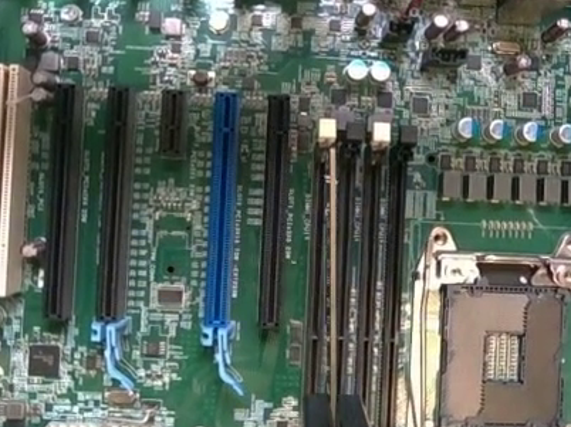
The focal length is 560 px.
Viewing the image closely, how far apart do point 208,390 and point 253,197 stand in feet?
0.259

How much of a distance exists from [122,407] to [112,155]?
100 millimetres

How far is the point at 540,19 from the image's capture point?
8.82 inches

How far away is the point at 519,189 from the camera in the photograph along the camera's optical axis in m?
0.224

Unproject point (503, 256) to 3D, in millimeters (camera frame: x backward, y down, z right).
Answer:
(-227, 17, 89)

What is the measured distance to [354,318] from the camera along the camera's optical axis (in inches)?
8.86

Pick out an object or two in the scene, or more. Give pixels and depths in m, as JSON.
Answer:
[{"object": "processor socket", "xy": [504, 353], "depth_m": 0.228}]

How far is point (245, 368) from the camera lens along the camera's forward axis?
22.4 cm

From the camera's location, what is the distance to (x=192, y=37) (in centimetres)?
22.4

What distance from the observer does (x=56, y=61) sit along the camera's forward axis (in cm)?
22.0

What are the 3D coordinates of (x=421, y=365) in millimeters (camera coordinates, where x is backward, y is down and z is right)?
(-225, 61, 54)

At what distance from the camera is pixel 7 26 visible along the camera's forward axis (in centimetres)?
22.0

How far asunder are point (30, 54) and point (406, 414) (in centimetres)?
20.8

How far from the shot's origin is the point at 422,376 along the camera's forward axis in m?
0.216

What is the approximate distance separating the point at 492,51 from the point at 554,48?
27 mm
